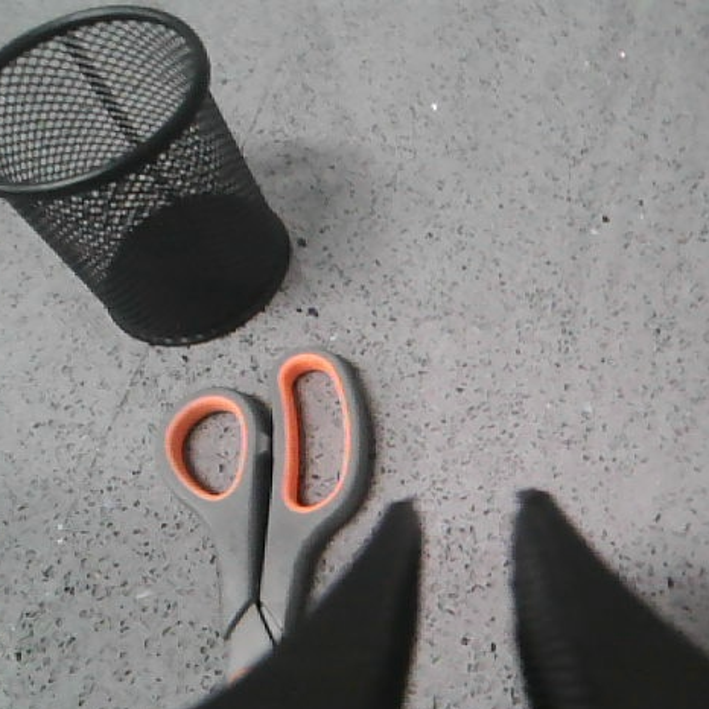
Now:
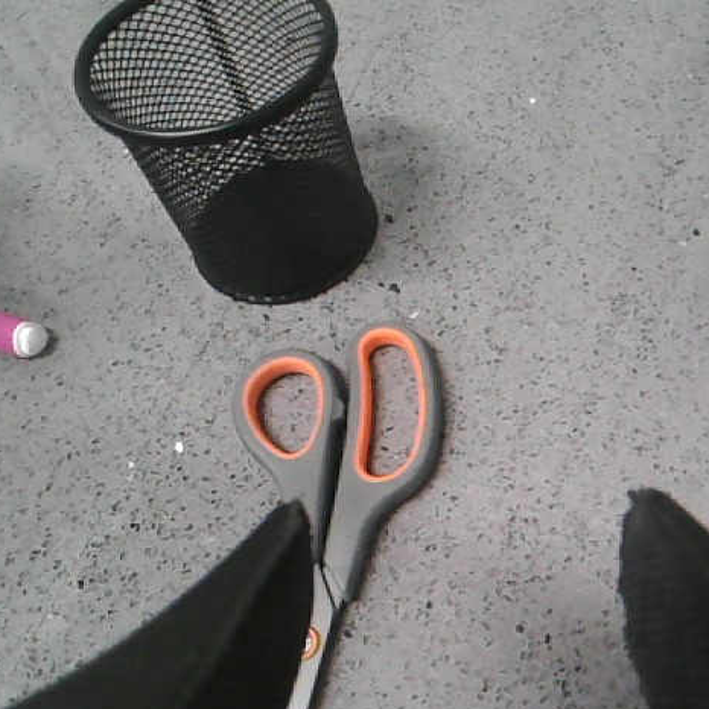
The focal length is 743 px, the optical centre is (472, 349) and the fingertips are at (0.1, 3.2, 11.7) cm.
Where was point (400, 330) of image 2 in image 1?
[320, 355]
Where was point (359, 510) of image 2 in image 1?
[292, 543]
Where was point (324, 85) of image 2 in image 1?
[202, 115]
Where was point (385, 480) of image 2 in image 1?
[315, 509]
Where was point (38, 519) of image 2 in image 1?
out of view
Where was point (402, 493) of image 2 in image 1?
[334, 520]
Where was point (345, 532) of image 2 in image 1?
[279, 568]
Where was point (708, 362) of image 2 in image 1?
[627, 347]
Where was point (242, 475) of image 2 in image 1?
[173, 523]
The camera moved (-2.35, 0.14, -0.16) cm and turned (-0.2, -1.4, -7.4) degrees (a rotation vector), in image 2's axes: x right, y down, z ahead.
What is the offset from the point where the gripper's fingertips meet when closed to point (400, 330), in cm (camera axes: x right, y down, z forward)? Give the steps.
Same point in image 1: (320, 355)
Lens distortion: small
With the camera's turn undone = (320, 355) rotated by (0.2, 1.4, 7.4) degrees = (339, 334)
Parallax in x = 339 - 400 = -61 px
Pixels from centre = 339 - 472 = -133 px
Depth = (focal length × move right - pixels from centre × move ahead) / parallax = (743 × (-2.35) - (-133) × (-0.16)) / (-61) = (-1746.05 - 21.28) / (-61) = -1767.33 / (-61) = 29.0 cm
Right of the camera = (x - centre x) × depth / focal length = (400 - 472) × 29.0 / 743 = -2.8 cm
Down from the camera = (y - centre y) × depth / focal length = (330 - 349) × 29.0 / 743 = -0.7 cm
From the fingertips = (right, down, depth) - fingertips = (-2.8, -0.7, 29.0) - (0.1, 3.2, 11.7) = (-2.9, -3.9, 17.3) cm
Is that point where the fingertips would close? no
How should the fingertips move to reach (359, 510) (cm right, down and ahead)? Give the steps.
Same point in image 1: (292, 543)
Lens distortion: small
With the camera's turn undone = (292, 543) rotated by (0.2, 1.4, 7.4) degrees = (288, 516)
Parallax in x = 288 - 359 = -71 px
Pixels from centre = 288 - 472 = -184 px
Depth = (focal length × move right - pixels from centre × move ahead) / parallax = (743 × (-2.35) - (-184) × (-0.16)) / (-71) = (-1746.05 - 29.44) / (-71) = -1775.49 / (-71) = 25.0 cm
Right of the camera = (x - centre x) × depth / focal length = (359 - 472) × 25.0 / 743 = -3.8 cm
Down from the camera = (y - centre y) × depth / focal length = (510 - 349) × 25.0 / 743 = 5.4 cm
From the fingertips = (right, down, depth) - fingertips = (-3.8, 5.4, 25.0) - (0.1, 3.2, 11.7) = (-3.9, 2.2, 13.3) cm
Is that point where the fingertips would close? no
